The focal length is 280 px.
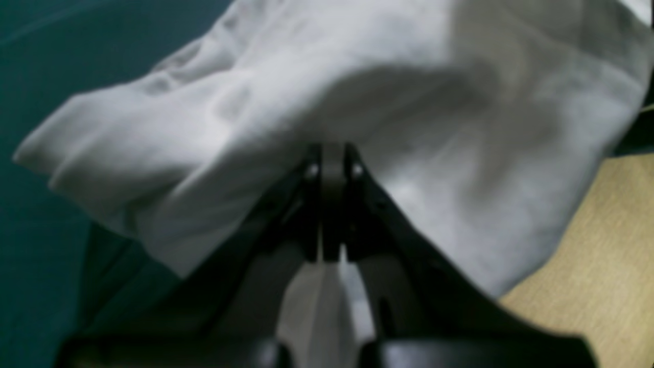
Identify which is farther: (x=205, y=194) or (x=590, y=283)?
(x=590, y=283)

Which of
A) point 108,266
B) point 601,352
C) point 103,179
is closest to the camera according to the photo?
point 103,179

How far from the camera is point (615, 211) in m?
0.925

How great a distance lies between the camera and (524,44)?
0.161 m

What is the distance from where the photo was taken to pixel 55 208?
0.534ft

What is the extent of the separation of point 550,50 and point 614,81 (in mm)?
46

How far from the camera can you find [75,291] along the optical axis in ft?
0.526

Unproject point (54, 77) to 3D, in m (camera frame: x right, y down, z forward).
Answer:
(-0.171, -0.067, 0.167)

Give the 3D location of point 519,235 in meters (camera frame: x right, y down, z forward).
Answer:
(0.102, 0.027, 0.151)

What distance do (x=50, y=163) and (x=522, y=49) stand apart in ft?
0.787

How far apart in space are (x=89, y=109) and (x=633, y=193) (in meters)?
1.391

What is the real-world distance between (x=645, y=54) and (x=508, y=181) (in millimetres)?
122

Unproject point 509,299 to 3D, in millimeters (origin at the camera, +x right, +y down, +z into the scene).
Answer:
(585, 372, 910)

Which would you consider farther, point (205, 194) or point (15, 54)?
point (15, 54)

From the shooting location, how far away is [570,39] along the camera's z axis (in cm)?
16.2

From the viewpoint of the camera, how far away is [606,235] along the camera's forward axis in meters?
0.922

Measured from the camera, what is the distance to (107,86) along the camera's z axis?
16.7 cm

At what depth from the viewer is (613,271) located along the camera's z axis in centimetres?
91.5

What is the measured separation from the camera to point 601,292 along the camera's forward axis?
910 millimetres

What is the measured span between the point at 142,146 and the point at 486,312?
131 mm

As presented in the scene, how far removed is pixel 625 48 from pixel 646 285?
1.228m

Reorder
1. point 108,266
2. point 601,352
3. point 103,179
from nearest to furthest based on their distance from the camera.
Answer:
1. point 103,179
2. point 108,266
3. point 601,352
